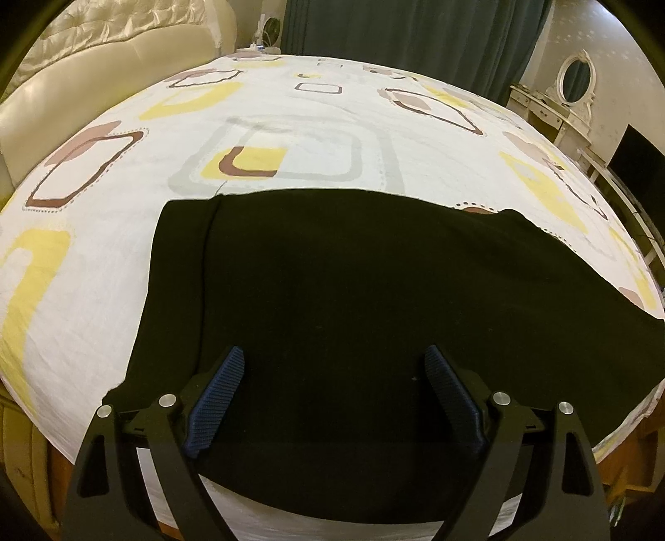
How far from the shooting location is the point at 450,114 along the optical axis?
518 millimetres

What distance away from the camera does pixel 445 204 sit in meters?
0.239

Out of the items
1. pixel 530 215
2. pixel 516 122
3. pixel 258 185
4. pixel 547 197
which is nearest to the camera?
pixel 258 185

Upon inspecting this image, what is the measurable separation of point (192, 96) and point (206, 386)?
65.6 centimetres

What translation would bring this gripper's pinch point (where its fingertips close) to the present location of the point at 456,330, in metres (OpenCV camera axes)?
(0.070, -0.005, 0.001)

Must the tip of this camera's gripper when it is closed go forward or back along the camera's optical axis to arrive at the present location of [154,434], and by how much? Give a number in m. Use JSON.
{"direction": "back", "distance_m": 0.082}

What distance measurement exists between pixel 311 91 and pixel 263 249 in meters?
0.506

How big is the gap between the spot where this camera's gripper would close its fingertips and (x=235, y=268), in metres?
0.067

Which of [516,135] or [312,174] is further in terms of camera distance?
[516,135]

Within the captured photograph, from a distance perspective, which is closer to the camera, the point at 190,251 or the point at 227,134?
the point at 190,251

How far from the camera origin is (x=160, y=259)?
0.428 ft

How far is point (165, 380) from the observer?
0.098m

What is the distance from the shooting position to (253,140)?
0.279m

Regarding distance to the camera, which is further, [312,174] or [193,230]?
[312,174]

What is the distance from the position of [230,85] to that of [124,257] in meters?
0.585

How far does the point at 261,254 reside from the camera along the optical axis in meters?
0.137

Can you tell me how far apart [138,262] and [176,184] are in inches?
4.13

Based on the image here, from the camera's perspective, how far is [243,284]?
0.130 m

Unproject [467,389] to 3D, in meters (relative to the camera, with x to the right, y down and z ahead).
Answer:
(0.045, 0.038, 0.073)

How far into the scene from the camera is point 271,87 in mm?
462

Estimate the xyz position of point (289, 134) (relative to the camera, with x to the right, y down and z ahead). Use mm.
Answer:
(-59, -190, 295)

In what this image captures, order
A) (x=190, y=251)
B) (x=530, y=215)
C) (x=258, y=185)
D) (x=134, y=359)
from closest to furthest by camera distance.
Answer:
(x=134, y=359), (x=190, y=251), (x=258, y=185), (x=530, y=215)

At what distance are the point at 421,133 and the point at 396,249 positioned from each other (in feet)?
1.083

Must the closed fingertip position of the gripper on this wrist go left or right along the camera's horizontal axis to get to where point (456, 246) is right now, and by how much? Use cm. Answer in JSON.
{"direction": "right", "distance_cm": 8.5}

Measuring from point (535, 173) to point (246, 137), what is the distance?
58.1cm

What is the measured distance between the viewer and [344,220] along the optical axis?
0.160 metres

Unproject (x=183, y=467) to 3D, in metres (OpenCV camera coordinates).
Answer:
(-0.036, 0.045, 0.040)
